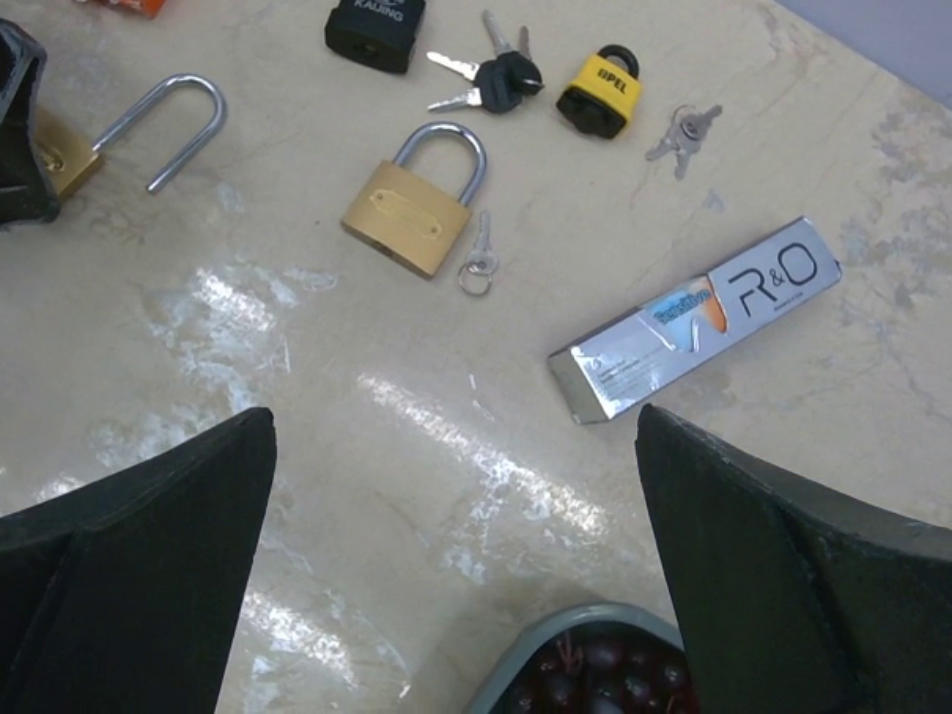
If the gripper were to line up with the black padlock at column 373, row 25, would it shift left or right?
left
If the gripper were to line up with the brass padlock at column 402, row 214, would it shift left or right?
left
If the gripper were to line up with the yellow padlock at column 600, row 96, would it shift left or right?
right
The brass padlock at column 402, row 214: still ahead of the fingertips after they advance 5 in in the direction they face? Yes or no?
Yes
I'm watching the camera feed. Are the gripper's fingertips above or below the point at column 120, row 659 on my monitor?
Above
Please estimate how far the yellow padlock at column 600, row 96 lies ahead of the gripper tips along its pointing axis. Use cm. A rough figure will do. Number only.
30
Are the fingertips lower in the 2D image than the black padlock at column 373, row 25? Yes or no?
Yes
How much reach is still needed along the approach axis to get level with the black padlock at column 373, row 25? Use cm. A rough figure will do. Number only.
32
